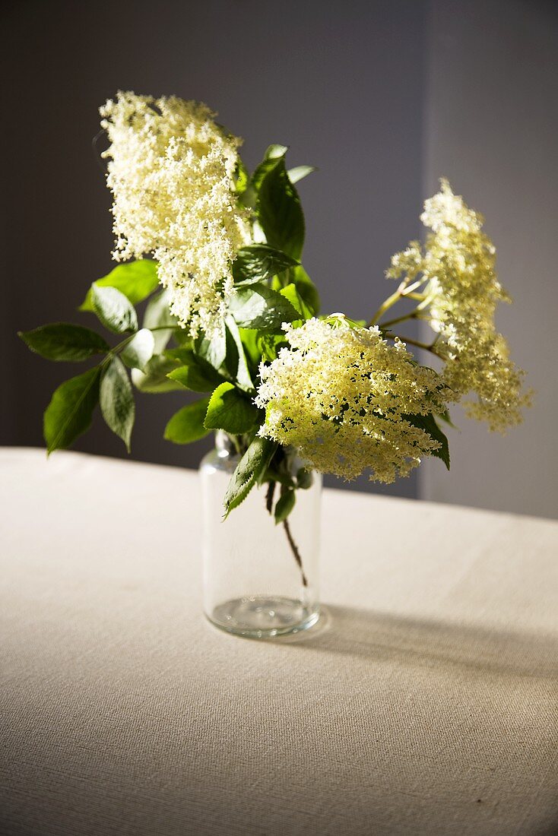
1. So how far away from us is the point at [472, 637] in this picture?
95.2 centimetres
2. Please tell me the depth of the clear glass jar as seen from the camera.
96.2 centimetres
3. Can you tell how far the yellow-white blossom near [465, 308] is from the camera?
89.8 centimetres
4. distance from the yellow-white blossom near [465, 308] to the point at [469, 352]?
4.3 centimetres
5. Let me know the depth of the vase base.
96.9 centimetres
6. Is the camera more than 120 centimetres away from the green stem near [294, 551]? Write 1 for yes and 0 for no.
0
